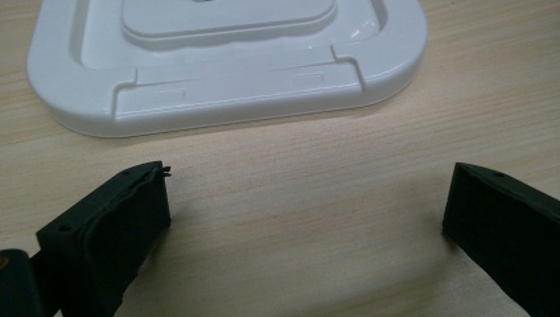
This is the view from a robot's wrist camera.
Operator: Camera-to-spot at pixel 138,77 range (mm)? Digits only.
Robot: 115
Operator: Camera-to-spot at pixel 163,58 range (mm)? Digits only.
Robot: 126
Operator: Camera-to-spot at pixel 437,153 range (mm)? Digits only.
Robot: 111
